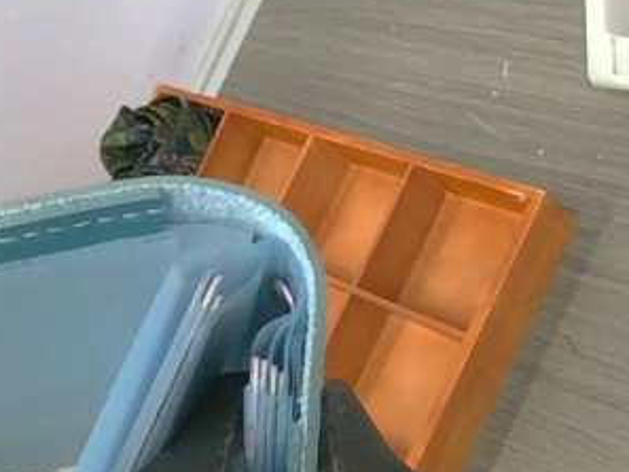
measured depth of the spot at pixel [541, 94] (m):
0.565
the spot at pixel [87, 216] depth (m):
0.116
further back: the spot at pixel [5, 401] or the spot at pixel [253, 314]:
spot at pixel [5, 401]
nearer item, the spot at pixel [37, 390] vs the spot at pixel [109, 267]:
spot at pixel [109, 267]
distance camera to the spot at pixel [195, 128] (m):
0.655
